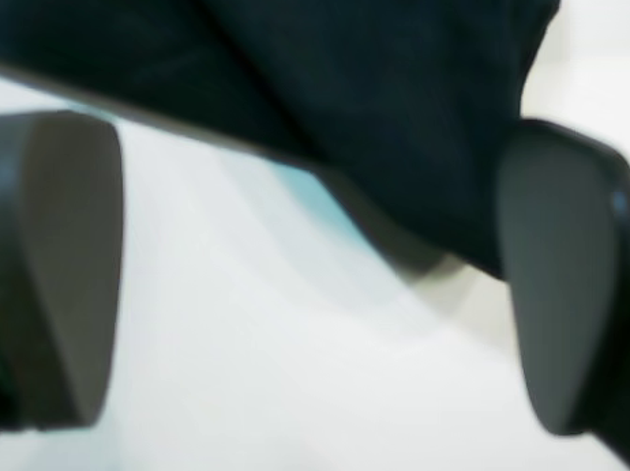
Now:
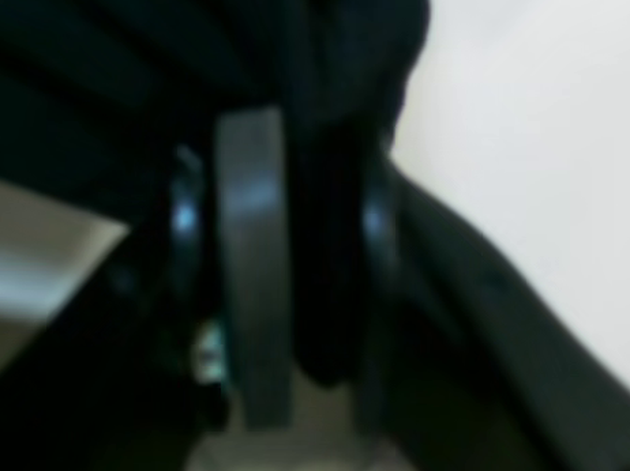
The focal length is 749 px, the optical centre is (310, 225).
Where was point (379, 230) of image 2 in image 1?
on the gripper
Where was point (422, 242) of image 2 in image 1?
on the gripper
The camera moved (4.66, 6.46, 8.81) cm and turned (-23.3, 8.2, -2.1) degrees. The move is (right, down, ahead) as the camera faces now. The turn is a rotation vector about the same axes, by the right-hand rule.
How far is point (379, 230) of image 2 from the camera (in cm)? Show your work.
Same point in image 1: it moves with the camera, so can't triangulate
Depth: about 9.0 cm
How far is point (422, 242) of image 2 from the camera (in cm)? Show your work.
Same point in image 1: it moves with the camera, so can't triangulate
Depth: about 8.9 cm
